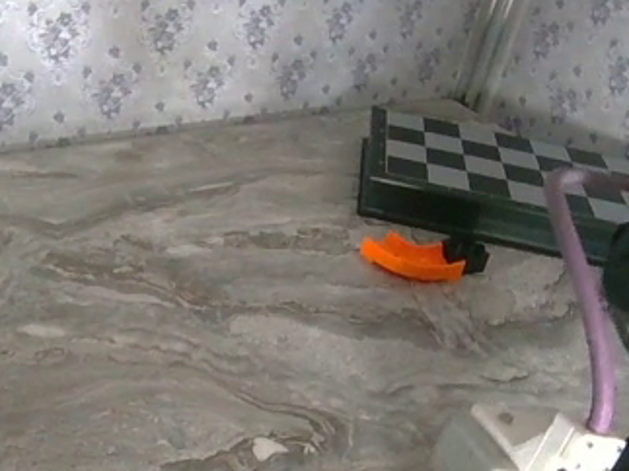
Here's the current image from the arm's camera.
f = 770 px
**Question:** Work out how far point (480, 20) is from the camera's viewpoint. [centimeters] A rough figure will do.
**Answer:** Depth: 108 centimeters.

**Question:** Work out how far point (139, 213) is from the camera's viewpoint. [centimeters] A rough figure will do.
**Answer:** Depth: 67 centimeters.

**Question:** Work out how far point (156, 222) is from the camera's viewpoint. [centimeters] A rough figure will do.
**Answer:** Depth: 66 centimeters.

**Question:** Work out how far point (137, 41) is from the camera's viewpoint. [centimeters] A rough figure will do.
**Answer:** Depth: 78 centimeters.

